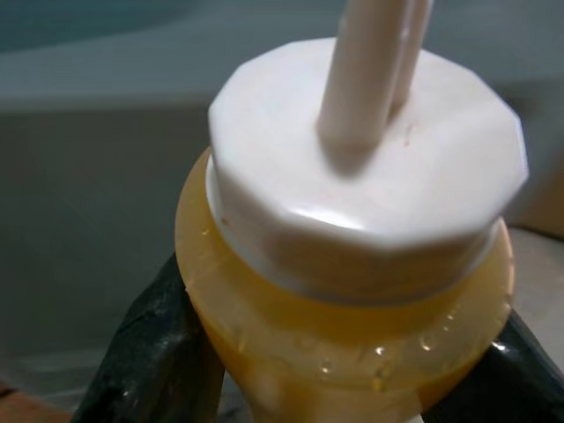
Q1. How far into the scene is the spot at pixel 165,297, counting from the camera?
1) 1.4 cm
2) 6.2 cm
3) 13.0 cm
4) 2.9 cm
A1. 2

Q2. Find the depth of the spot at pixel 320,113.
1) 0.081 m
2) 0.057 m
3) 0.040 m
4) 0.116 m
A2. 2

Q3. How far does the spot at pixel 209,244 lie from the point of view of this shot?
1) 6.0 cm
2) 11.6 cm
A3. 1

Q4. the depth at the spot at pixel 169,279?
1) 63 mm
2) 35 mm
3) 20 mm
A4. 1

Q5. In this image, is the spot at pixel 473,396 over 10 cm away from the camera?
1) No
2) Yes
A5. 1

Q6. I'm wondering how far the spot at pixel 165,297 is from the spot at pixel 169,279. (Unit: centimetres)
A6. 0.3 cm

